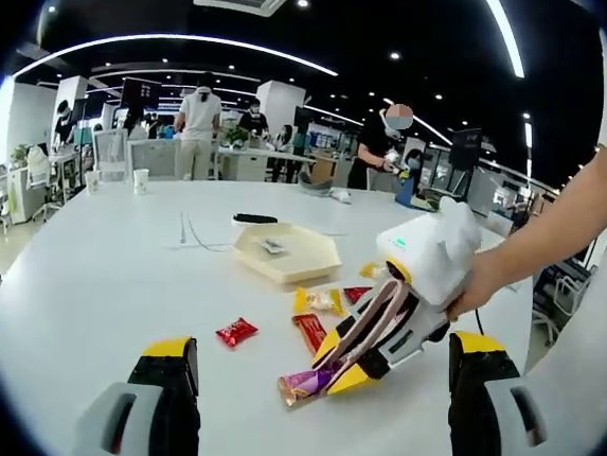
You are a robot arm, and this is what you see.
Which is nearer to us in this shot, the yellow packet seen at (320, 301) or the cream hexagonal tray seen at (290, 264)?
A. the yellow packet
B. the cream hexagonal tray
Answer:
A
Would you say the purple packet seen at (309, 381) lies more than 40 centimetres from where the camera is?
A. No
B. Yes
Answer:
A
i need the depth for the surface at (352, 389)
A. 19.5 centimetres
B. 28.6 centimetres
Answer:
A
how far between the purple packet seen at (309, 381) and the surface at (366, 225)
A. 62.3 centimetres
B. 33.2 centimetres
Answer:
A
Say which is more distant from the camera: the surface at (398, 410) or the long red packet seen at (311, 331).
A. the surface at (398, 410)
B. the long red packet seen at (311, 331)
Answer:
B
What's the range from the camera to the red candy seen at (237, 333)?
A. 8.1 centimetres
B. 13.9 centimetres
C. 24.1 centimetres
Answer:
C
